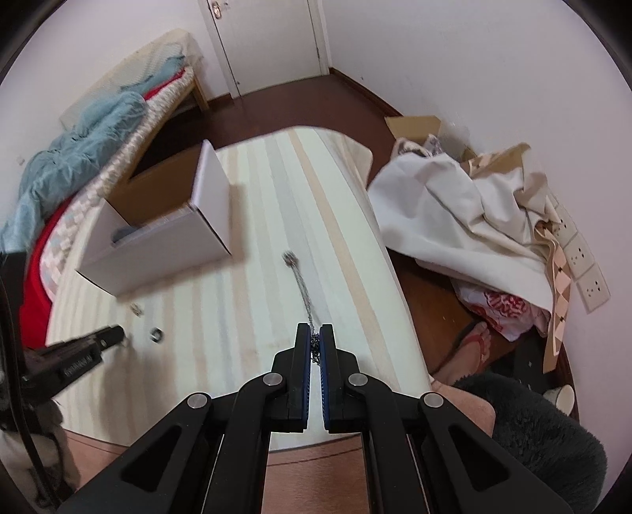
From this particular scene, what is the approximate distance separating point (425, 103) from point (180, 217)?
1036mm

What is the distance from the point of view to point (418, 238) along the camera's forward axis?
57.2 centimetres

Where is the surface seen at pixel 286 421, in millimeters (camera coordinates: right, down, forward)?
(-8, 47, 64)

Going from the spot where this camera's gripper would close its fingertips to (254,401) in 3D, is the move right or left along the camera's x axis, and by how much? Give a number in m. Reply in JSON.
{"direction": "left", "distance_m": 0.019}

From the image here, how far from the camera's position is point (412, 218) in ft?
1.976

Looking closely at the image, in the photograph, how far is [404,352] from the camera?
140 millimetres

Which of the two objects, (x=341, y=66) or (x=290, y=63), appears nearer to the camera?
(x=341, y=66)

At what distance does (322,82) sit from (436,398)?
2.259 meters

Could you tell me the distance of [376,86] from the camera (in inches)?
44.17

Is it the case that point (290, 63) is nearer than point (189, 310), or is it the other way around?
point (189, 310)

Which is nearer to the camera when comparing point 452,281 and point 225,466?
point 225,466

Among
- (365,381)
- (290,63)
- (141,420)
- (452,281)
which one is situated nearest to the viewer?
(365,381)

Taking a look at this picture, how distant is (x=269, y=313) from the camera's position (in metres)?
0.167

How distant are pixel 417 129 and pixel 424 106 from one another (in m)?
0.265

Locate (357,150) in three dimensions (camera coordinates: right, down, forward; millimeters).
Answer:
(72, -196, 369)

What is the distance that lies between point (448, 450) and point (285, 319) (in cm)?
13.3

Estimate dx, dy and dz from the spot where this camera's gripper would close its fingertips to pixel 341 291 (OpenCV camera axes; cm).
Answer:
(1.8, -2.0, 3.8)

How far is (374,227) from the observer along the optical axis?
197 millimetres

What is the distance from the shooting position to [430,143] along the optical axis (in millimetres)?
667

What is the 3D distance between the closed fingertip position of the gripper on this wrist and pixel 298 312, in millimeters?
38

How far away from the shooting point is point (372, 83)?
1143 millimetres

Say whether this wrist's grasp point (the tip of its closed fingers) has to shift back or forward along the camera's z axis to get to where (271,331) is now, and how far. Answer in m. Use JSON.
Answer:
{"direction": "forward", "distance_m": 0.031}

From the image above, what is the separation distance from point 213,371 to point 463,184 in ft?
1.833

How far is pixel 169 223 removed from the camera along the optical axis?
165 mm

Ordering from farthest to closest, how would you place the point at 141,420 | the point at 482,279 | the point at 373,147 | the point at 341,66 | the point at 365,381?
the point at 341,66 → the point at 373,147 → the point at 482,279 → the point at 141,420 → the point at 365,381

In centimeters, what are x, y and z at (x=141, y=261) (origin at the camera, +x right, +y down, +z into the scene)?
(-16.2, -0.6, 18.7)

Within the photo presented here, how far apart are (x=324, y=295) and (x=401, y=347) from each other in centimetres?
6.3
